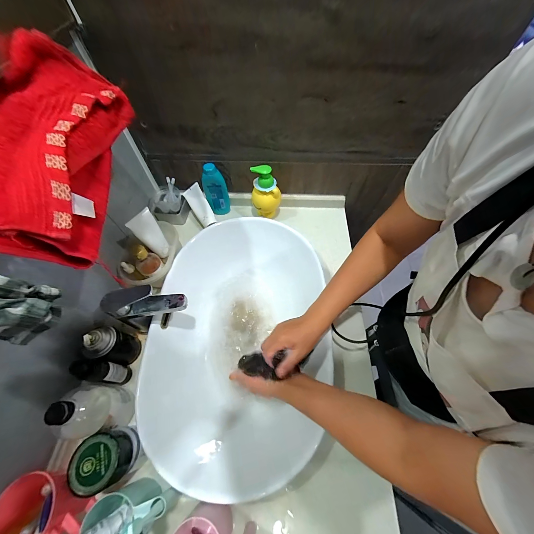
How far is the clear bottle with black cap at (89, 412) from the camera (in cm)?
40.5
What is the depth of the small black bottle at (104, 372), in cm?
43.6
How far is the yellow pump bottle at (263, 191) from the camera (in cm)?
66.1
